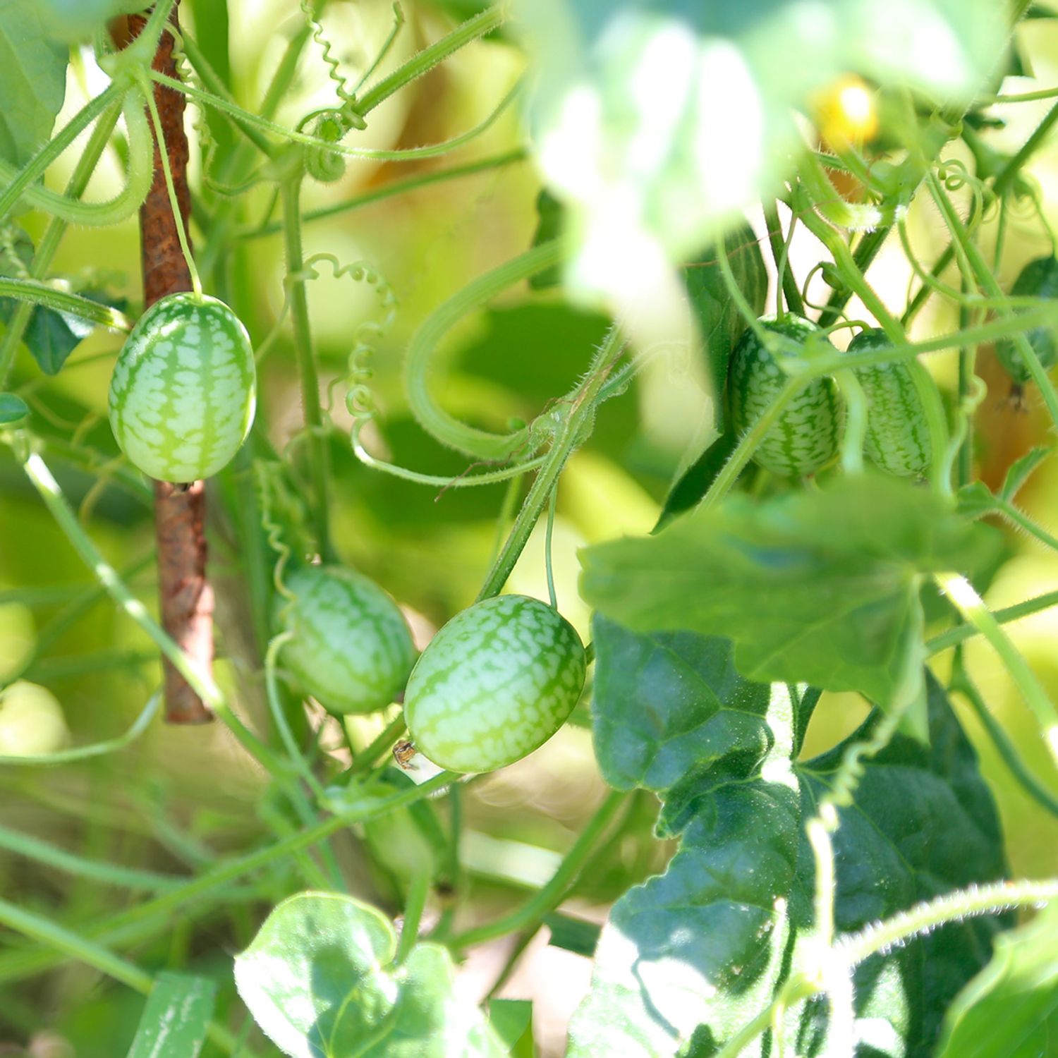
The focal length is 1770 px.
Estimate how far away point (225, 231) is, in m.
0.319
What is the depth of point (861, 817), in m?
0.279
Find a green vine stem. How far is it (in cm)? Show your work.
Pixel: (307, 360)
Endpoints: (288, 175), (326, 556)
Size in the image = √((326 - 288)² + (556 - 175)²) = 383 px
Actual size ≈ 6.5 cm
Depth = focal length · actual size / size in the image = 1770 · 6.5 / 383 = 30.0 cm
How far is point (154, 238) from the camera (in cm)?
28.4
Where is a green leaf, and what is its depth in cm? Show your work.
Pixel: (797, 582)
Endpoints: (581, 585), (971, 563)
Size in the image = √((971 - 581)² + (585 - 563)²) = 391 px
Actual size ≈ 4.8 cm
Depth = focal length · actual size / size in the image = 1770 · 4.8 / 391 = 21.7 cm
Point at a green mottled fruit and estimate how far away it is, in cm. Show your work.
Pixel: (182, 389)
Endpoints: (169, 480), (197, 298)
Size in the image = √((197 - 169)² + (480 - 298)²) = 184 px
Actual size ≈ 2.7 cm
Depth = focal length · actual size / size in the image = 1770 · 2.7 / 184 = 26.0 cm
